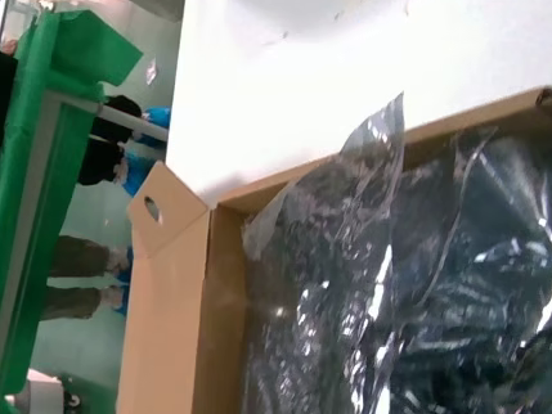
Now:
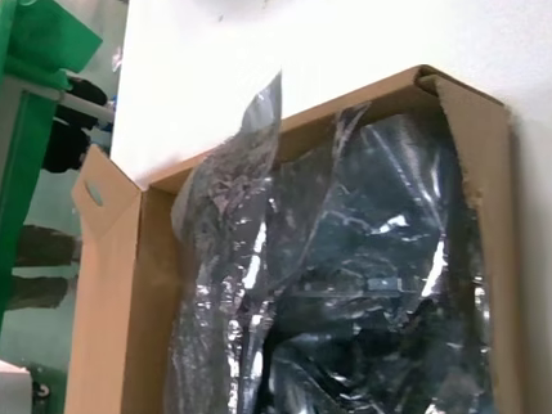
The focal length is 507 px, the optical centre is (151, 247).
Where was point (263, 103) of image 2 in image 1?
[377, 126]
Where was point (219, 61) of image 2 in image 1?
[284, 77]
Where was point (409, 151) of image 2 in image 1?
[522, 175]
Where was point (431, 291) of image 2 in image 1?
[547, 323]
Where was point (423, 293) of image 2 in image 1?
[540, 325]
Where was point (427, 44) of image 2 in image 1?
[526, 61]
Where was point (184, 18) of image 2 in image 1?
[244, 34]
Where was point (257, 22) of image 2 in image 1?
[327, 38]
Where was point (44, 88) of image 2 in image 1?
[83, 100]
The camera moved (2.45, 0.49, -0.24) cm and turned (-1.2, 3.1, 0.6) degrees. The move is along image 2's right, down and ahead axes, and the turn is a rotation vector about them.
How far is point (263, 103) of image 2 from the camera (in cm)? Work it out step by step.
Same point in image 1: (377, 126)
Lens distortion: small
With the camera's turn undone = (377, 126) rotated by (1.2, -3.1, -0.6) degrees = (345, 115)
Parallax in x = 345 − 263 = 82 px
Pixels from centre = 345 − 151 = 194 px
Depth = (focal length × move right − pixels from centre × move ahead) / parallax = (507 × 2.45 − 194 × (-0.24)) / 82 = (1242.15 − (-46.56)) / 82 = 1288.71 / 82 = 15.7 cm
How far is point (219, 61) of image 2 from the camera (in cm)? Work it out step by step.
Same point in image 1: (284, 77)
Lens distortion: small
With the camera's turn undone = (284, 77) rotated by (1.2, -3.1, -0.6) degrees = (254, 66)
Parallax in x = 254 − 219 = 35 px
Pixels from centre = 254 − 151 = 103 px
Depth = (focal length × move right − pixels from centre × move ahead) / parallax = (507 × 2.45 − 103 × (-0.24)) / 35 = (1242.15 − (-24.72)) / 35 = 1266.87 / 35 = 36.2 cm
